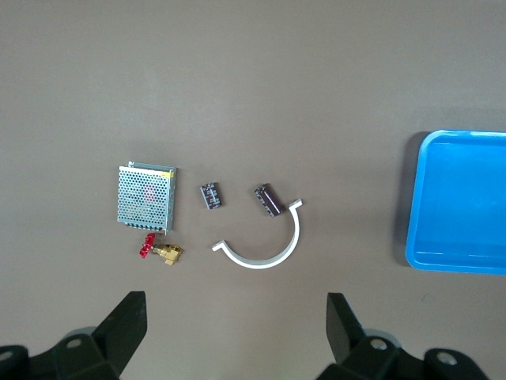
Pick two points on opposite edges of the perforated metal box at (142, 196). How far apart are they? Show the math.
Real size ≈ 10.8 cm
Endpoints: (118, 195), (173, 199)
Apparent size = √((173 - 118)² + (199 - 195)²) = 55 px
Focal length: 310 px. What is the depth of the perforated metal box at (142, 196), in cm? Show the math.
Depth = focal length · real size / apparent size = 310 · 10.8 / 55 = 60.9 cm
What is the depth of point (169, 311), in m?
0.663
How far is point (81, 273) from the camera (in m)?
0.659
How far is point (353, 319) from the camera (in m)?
0.123
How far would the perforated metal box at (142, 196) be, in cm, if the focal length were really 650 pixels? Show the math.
Depth = focal length · real size / apparent size = 650 · 10.8 / 55 = 127.6 cm
